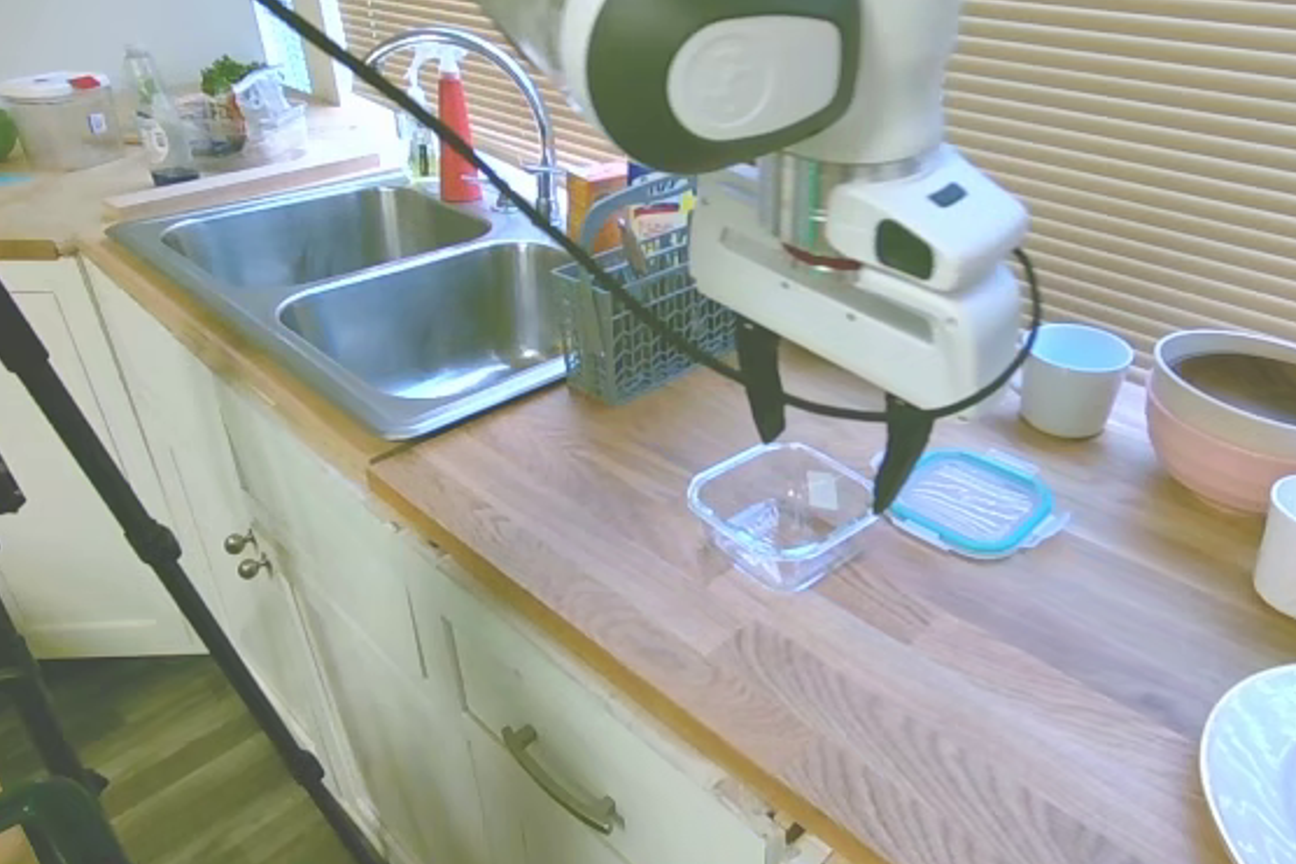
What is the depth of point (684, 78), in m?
0.325
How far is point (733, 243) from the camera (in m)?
0.507
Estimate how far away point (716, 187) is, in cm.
49.2
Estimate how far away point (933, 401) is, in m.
0.450
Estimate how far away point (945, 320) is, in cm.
41.3
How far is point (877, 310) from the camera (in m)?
0.452
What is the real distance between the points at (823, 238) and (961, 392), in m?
0.098
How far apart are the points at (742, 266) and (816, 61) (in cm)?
17.6
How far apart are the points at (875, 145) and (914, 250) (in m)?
0.049
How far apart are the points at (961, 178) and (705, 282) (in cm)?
17.2
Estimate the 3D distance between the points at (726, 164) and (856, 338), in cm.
14.0
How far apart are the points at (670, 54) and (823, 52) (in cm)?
6.2
